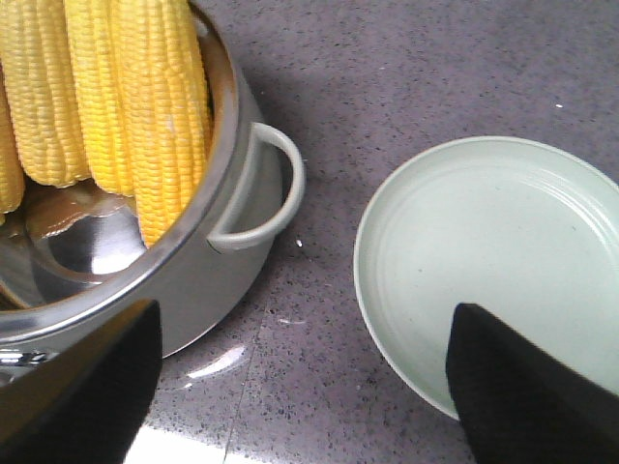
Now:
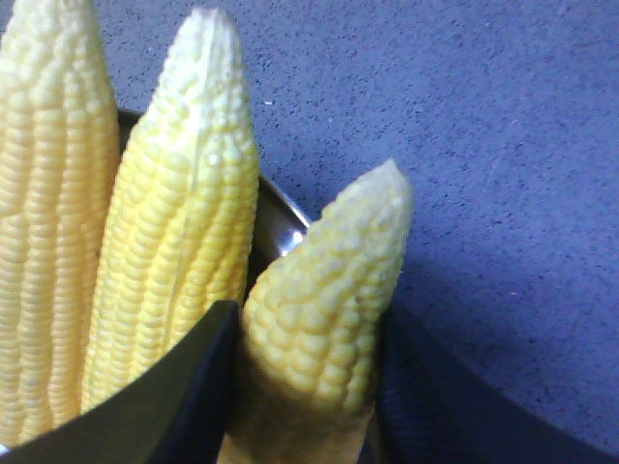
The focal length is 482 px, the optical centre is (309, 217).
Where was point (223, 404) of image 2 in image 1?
on the gripper
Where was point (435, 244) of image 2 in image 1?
[309, 64]
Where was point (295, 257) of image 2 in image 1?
out of view
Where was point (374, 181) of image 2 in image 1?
out of view
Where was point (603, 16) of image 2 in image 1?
out of view
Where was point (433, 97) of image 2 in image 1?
out of view
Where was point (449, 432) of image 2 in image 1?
on the gripper
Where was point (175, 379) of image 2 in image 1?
on the gripper
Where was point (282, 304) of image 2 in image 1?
out of view
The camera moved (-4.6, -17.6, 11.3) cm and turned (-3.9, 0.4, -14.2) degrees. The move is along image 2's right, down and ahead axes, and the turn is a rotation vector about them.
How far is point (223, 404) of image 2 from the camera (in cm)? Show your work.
Same point in image 1: it moves with the camera, so can't triangulate
Depth ~ 10.0 cm
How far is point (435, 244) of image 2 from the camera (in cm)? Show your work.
Same point in image 1: (309, 64)
Lens distortion: small
With the camera's turn undone = (309, 64) rotated by (3.9, -0.4, 14.2) degrees = (348, 32)
Disparity in y = 32 - 244 = -212 px
Pixels from centre = 32 - 217 = -185 px
Depth = (focal length * move down - pixels from centre * move ahead) / disparity = (482 * (-17.6) - (-185) * 11.3) / (-212) = (-8483.2 - (-2090.5)) / (-212) = -6392.7 / (-212) = 30.2 cm
